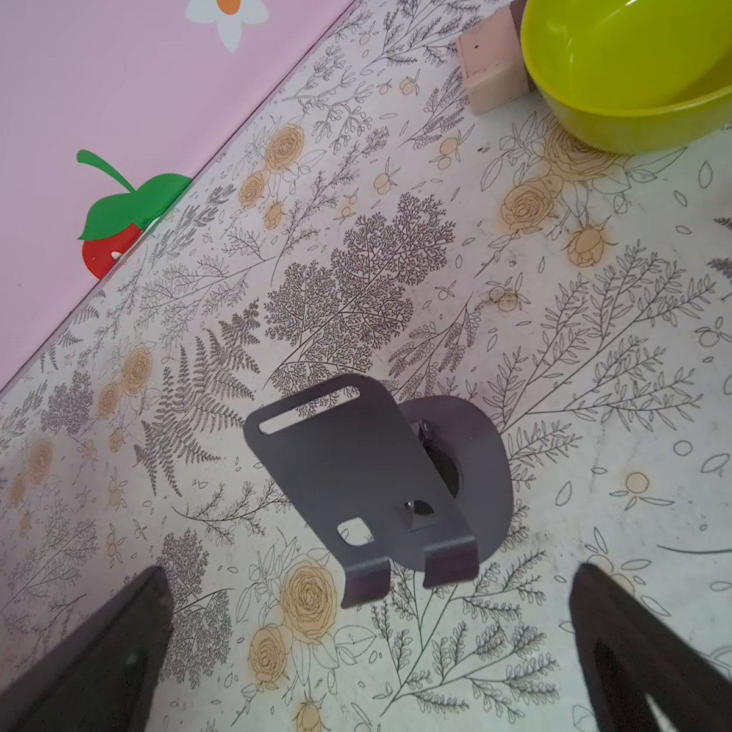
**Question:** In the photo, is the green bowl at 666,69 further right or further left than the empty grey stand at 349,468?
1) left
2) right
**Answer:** 2

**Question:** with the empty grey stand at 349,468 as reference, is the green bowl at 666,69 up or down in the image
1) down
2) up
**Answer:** 2

